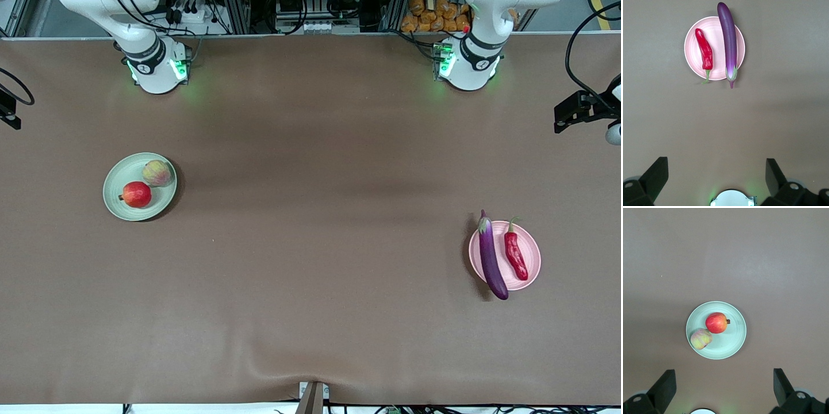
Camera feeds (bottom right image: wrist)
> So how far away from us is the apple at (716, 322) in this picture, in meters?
0.55 m
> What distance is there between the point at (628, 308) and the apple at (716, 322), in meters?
0.35 m
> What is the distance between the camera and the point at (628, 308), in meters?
0.64 m
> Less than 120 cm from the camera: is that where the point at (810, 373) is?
yes
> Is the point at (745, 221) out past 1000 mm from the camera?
no
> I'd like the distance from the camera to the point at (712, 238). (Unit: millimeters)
592 mm
